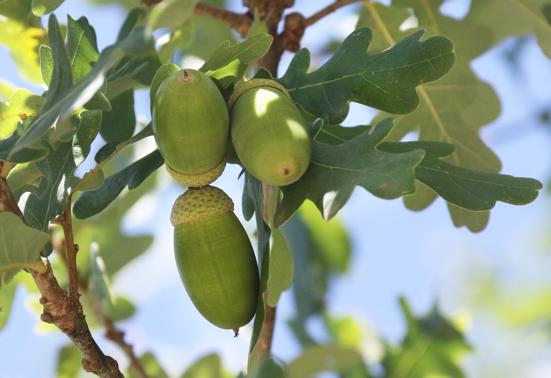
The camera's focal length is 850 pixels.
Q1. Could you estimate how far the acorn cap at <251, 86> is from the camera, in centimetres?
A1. 18.6

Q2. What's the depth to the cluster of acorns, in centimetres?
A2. 17.9

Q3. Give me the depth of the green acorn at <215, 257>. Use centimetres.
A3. 18.0

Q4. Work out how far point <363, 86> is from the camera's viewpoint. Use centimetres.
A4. 19.4

